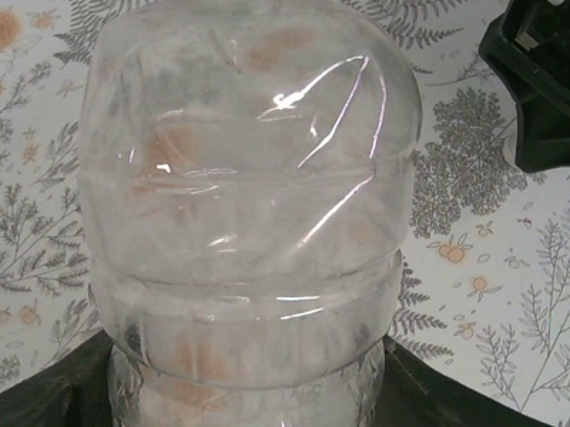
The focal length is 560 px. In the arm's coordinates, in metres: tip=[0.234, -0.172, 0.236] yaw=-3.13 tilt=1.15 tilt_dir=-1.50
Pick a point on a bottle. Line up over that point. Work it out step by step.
Bottle: pixel (252, 113)
Going straight down, the gripper lands at: (247, 334)
Error right in the picture ≈ 0.010 m
Error up in the picture ≈ 0.030 m
Picture right, in the arm's axes = (cos(yaw), sin(yaw)) = (cos(-3.13), sin(-3.13)) = (-1.000, -0.012)
Picture up, in the arm's axes = (-sin(yaw), cos(yaw)) = (0.012, -1.000)
Move = error right × picture right + error up × picture up = 0.010 × (-1.000, -0.012) + 0.030 × (0.012, -1.000) = (-0.010, -0.030) m
Target = tip + move = (0.234, -0.172) + (-0.010, -0.030) = (0.224, -0.202) m
Length of the move = √((-0.010)² + (-0.030)²) = 0.032 m
Lined up already (within 0.02 m)? 0.032 ≥ 0.02, so no
